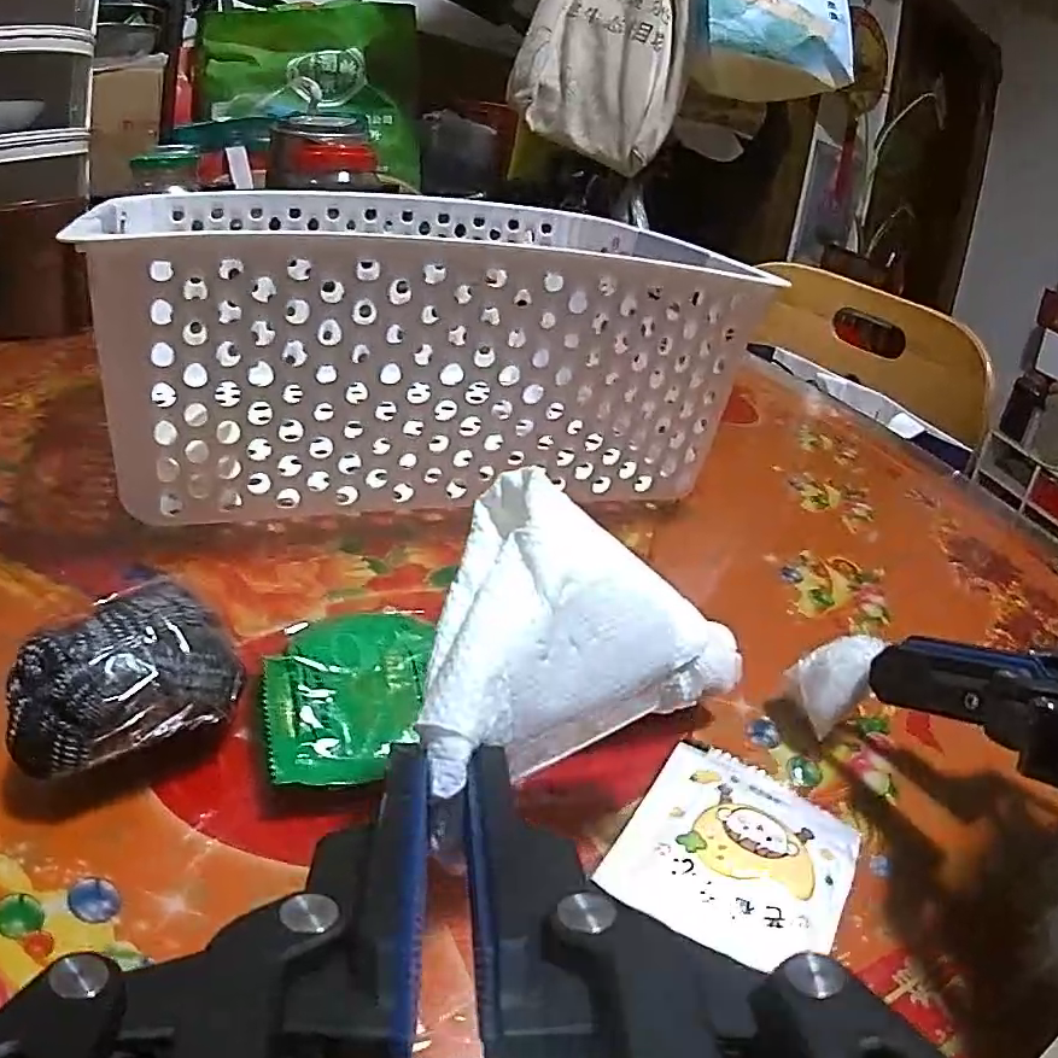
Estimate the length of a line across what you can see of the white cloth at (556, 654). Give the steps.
True span ≈ 5.7 cm
Edges: (487, 493), (594, 742)
Span in pixels = sqrt((594 - 487)^2 + (742 - 493)^2) = 271 px
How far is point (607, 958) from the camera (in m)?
0.07
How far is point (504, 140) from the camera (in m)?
1.22
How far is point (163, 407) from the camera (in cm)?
24.6
